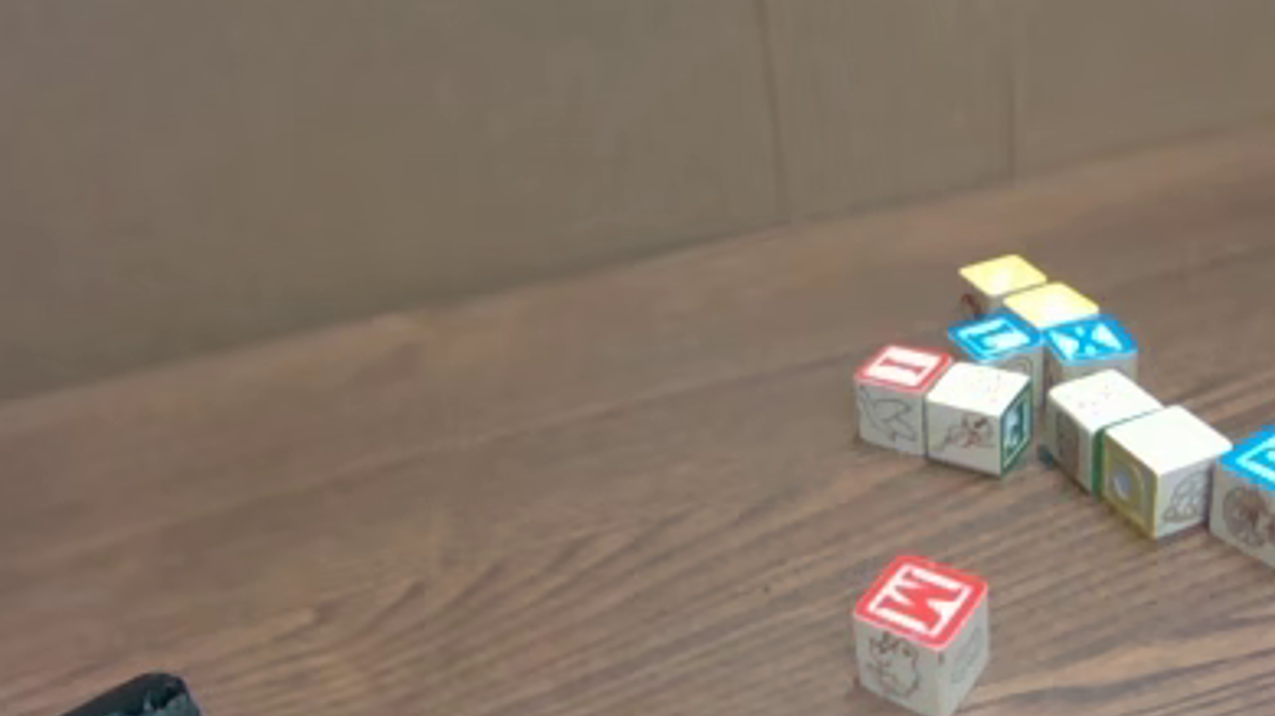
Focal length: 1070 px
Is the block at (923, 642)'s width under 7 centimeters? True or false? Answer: True
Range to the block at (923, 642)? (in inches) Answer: 11.5 inches
